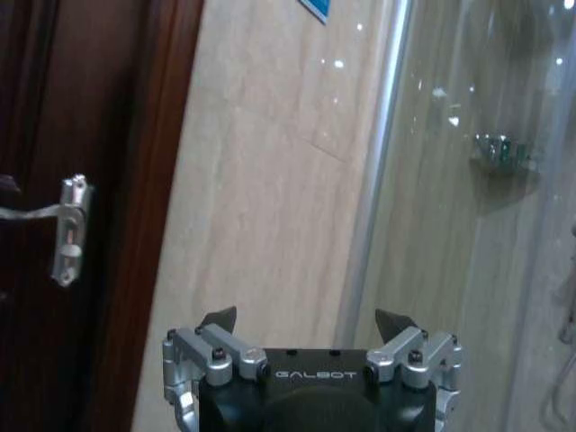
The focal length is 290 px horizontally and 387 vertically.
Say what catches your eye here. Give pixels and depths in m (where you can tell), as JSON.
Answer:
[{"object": "glass shower enclosure", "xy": [468, 224]}, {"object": "dark door", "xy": [54, 181], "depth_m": 0.468}]

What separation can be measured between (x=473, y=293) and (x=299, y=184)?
0.384 metres

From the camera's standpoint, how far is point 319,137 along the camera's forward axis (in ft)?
2.125

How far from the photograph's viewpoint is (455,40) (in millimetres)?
759

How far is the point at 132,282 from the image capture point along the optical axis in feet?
1.515

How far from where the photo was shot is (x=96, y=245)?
501mm

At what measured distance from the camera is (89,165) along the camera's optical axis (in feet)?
1.608

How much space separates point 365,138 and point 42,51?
634mm

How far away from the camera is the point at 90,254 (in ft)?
1.637

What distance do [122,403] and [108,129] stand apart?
1.120 feet

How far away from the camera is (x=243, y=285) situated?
581mm

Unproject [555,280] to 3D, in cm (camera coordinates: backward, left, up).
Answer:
(-47.4, -42.9, -7.7)

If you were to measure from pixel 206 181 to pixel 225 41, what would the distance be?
0.620ft

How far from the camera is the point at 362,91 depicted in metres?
0.708

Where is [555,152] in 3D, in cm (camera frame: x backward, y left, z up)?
(-50.7, -45.9, 8.5)
